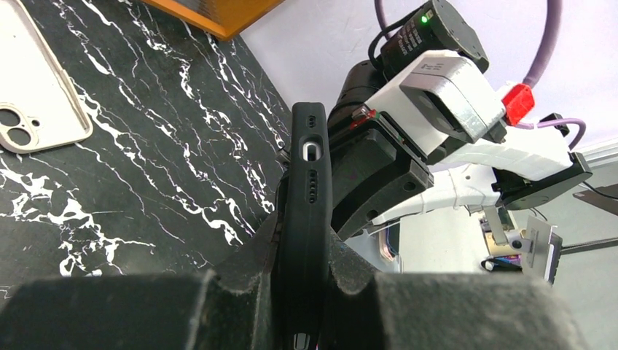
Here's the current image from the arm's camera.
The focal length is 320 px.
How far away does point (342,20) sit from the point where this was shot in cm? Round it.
roughly 63 centimeters

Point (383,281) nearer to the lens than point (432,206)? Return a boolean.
true

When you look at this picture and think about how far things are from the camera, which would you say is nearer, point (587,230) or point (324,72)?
point (324,72)

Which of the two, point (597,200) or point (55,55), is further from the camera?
point (597,200)

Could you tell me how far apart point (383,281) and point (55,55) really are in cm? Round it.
roughly 41 centimeters

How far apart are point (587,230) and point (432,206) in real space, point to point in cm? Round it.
roughly 310 centimeters

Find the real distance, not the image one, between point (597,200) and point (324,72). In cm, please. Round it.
roughly 65 centimeters

